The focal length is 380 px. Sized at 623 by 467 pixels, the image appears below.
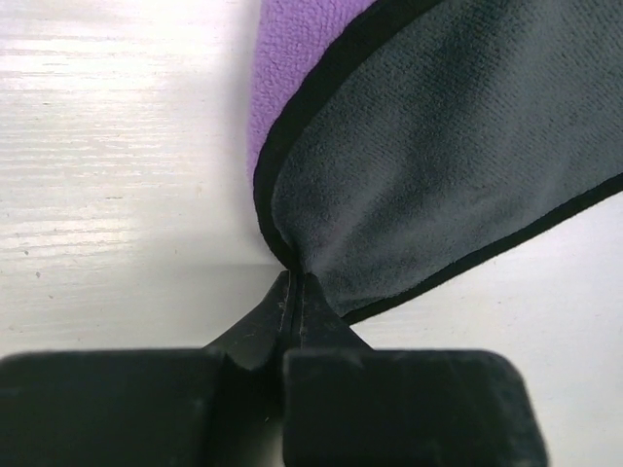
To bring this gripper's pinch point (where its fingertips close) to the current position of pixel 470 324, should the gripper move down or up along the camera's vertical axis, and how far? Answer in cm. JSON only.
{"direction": "down", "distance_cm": 2.4}

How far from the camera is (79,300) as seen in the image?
0.437 feet

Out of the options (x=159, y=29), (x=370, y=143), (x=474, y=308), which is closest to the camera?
(x=159, y=29)

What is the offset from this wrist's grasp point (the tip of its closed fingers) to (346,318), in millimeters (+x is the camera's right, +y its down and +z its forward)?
(19, 17, 11)

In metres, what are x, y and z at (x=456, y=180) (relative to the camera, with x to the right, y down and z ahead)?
(0.053, -0.022, 0.142)

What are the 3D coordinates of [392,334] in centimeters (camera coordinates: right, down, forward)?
(3.5, 4.2, 17.0)

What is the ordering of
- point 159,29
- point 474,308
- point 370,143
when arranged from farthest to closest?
point 474,308 → point 370,143 → point 159,29

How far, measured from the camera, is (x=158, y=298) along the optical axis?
5.49 inches

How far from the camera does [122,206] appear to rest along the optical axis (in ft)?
0.412

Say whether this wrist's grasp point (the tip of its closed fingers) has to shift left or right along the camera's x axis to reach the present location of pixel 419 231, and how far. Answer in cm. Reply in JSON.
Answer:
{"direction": "right", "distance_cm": 4.7}

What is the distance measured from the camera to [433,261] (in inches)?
6.32

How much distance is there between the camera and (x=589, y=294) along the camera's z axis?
0.621ft

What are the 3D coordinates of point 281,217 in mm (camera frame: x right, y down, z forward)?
(-12, -8, 136)

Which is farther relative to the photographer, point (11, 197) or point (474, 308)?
point (474, 308)

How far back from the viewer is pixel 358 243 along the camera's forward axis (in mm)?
148

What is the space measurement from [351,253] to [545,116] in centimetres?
8.9

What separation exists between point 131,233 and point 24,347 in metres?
0.059

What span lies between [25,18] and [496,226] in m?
0.174

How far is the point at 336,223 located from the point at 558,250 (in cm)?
11.0

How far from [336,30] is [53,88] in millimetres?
85

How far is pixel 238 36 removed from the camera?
0.378 feet

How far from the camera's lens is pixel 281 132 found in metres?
0.126

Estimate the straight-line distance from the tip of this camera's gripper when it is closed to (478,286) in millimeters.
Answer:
83

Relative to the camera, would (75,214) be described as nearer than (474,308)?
Yes

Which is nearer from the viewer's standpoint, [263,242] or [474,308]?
[263,242]

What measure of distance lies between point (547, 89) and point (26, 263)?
191mm

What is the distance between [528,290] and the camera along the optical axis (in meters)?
0.179
